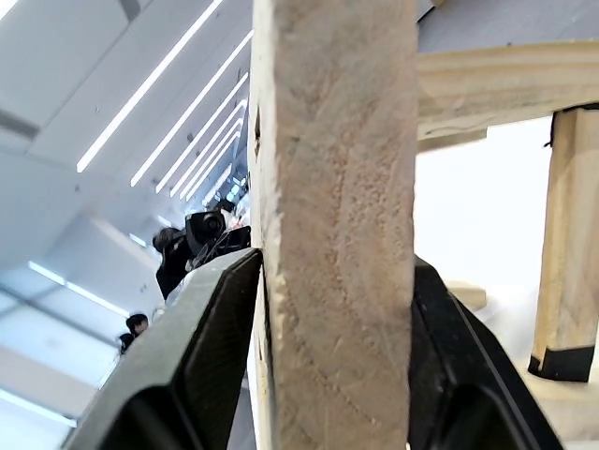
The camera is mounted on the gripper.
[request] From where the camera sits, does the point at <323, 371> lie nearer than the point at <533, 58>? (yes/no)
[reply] yes
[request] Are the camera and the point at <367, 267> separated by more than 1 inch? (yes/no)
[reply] yes
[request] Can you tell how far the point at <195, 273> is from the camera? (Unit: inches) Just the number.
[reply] 2.9
